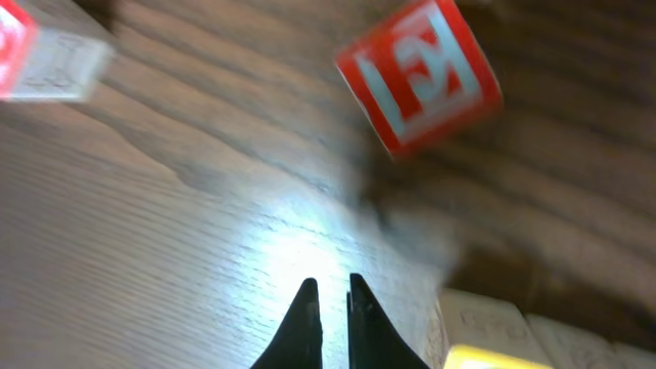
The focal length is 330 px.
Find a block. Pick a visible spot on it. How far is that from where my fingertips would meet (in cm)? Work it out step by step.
Where the fingertips would meet: at (324, 305), depth ~ 9.5 cm
Block: at (415, 68), depth ~ 8.0 cm
Forward = object depth - fingertip depth = 8.0 - 9.5 = -1.5 cm
Right of the fingertips ~ 2.2 cm
Down from the fingertips ~ -6.2 cm
Total distance = sqrt(forward**2 + right**2 + down**2) = sqrt((-1.5)**2 + 2.2**2 + (-6.2)**2) = 6.7 cm
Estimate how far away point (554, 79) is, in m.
0.101
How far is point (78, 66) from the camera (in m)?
0.117
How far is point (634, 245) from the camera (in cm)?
10.9
